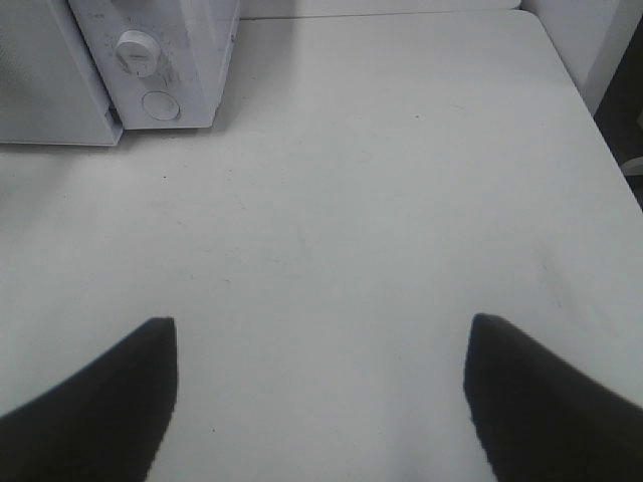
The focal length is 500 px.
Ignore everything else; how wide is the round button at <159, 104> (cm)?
3.6 cm

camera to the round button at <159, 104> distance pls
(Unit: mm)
499 mm

